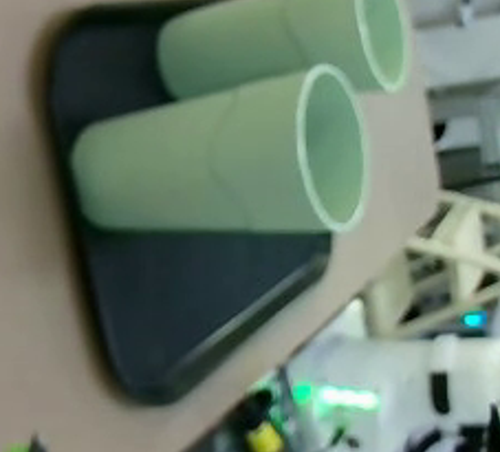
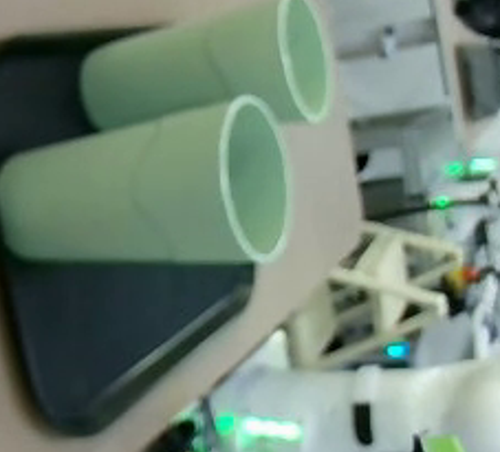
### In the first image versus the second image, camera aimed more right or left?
left

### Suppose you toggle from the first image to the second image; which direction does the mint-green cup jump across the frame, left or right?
left

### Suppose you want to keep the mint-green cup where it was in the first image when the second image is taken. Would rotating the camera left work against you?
no

